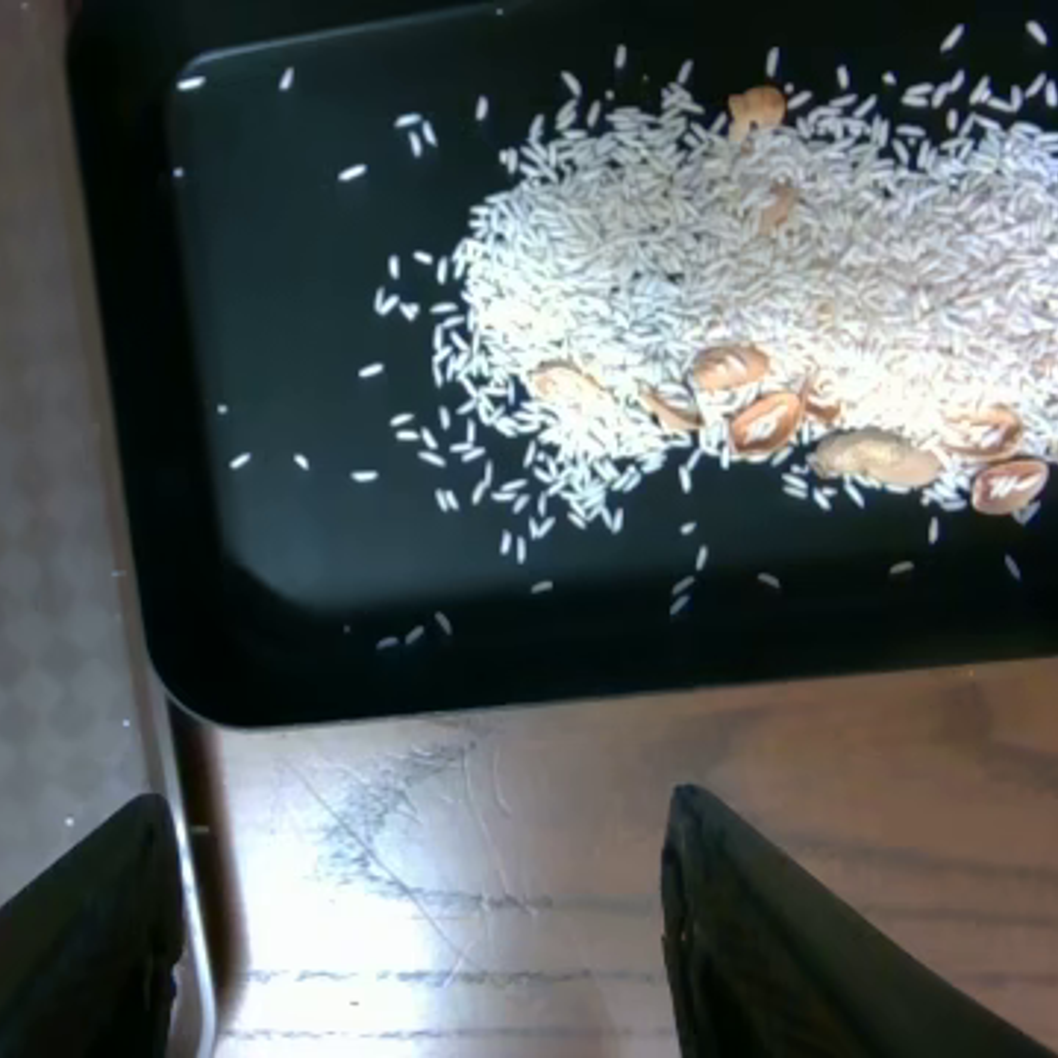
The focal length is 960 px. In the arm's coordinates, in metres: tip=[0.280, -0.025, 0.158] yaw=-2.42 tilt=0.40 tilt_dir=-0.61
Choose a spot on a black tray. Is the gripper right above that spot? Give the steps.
Black tray: pixel (298, 562)
Going straight down, the gripper lands at: (466, 628)
Gap right in the picture ≈ -0.047 m
Gap up in the picture ≈ 0.018 m
Picture right, in the arm's axes = (cos(yaw), sin(yaw)) = (cos(-2.42), sin(-2.42)) = (-0.751, -0.661)
Picture up, in the arm's axes = (-sin(yaw), cos(yaw)) = (0.661, -0.751)
Move = gap right · picture right + gap up · picture up = -0.047 · (-0.751, -0.661) + 0.018 · (0.661, -0.751) = (0.047, 0.018) m
New position = tip + move = (0.280, -0.025) + (0.047, 0.018) = (0.327, -0.007) m
Length of the move = √(0.047² + 0.018²) = 0.050 m
Lined up (within 0.02 m)? 0.050 ≥ 0.02, so no
